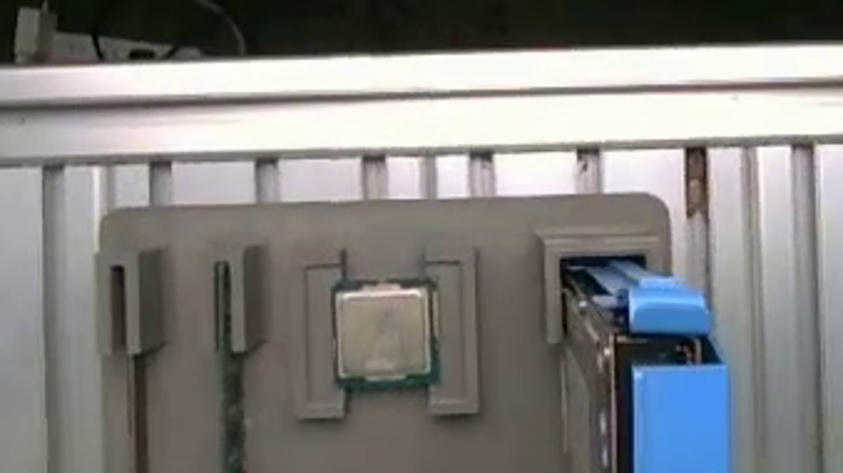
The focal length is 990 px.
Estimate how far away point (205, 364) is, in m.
0.352
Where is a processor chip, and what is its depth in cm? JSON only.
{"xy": [384, 314], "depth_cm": 34.4}
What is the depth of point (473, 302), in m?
0.347
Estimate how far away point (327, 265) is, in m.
0.347
